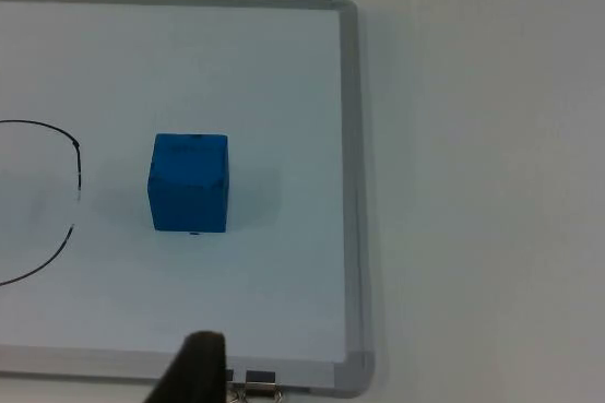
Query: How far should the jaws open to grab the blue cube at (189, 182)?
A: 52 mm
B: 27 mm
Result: A
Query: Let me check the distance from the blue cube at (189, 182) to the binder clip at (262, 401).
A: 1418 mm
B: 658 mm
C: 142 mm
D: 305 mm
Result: C
